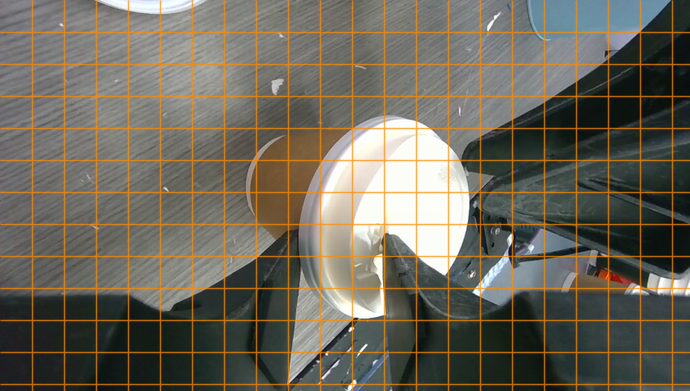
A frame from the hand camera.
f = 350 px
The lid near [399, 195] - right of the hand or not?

Yep

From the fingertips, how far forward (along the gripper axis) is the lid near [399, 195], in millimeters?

5

